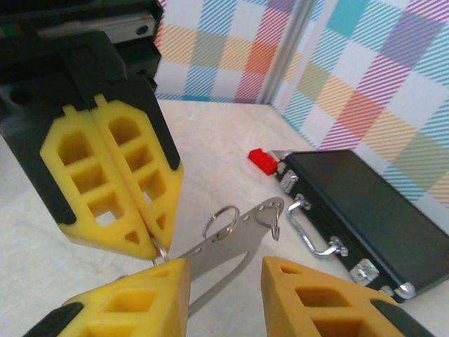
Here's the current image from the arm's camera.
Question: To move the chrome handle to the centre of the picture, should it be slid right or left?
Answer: Left.

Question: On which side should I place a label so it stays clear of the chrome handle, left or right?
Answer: Left.

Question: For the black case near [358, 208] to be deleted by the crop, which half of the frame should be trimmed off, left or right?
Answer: Right.

